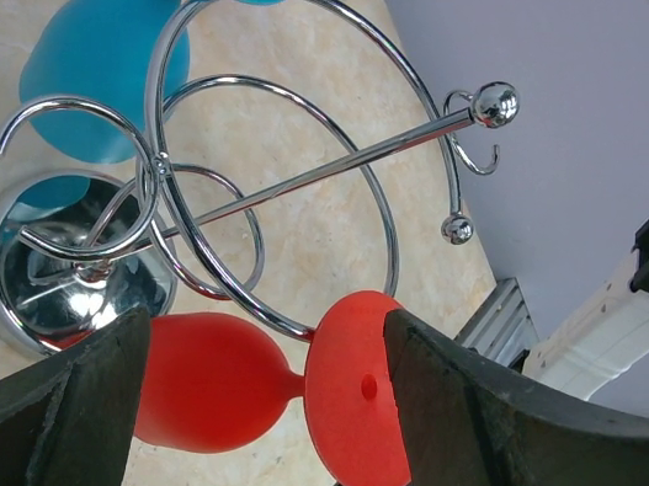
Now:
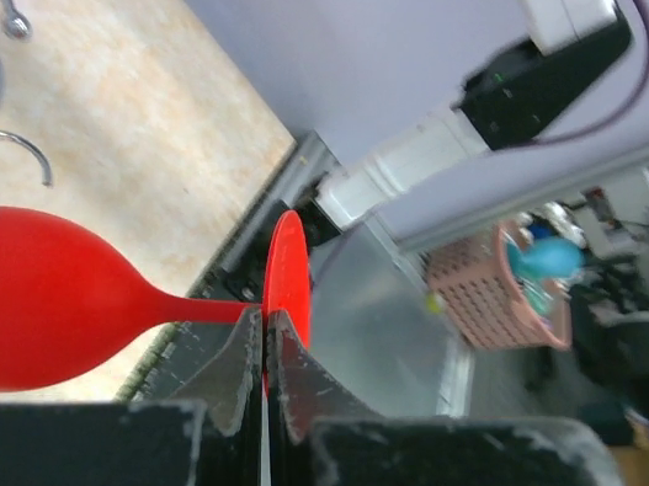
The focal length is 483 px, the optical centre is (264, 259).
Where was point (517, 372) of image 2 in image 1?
out of view
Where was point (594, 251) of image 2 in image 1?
out of view
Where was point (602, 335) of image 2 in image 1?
out of view
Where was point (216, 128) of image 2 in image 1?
[433, 257]
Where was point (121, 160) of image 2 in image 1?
[350, 273]
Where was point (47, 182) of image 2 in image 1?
[288, 284]
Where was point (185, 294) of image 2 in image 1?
hidden
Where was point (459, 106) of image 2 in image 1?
moved
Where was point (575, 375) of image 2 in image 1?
out of view
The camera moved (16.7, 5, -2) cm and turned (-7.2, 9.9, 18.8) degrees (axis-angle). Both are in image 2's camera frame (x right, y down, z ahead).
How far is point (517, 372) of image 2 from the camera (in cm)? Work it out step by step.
Match in image 1: out of view, so can't triangulate
Estimated depth ≈ 295.7 cm
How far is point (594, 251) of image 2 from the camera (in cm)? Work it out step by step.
Match in image 1: out of view, so can't triangulate
Estimated depth ≈ 90.5 cm
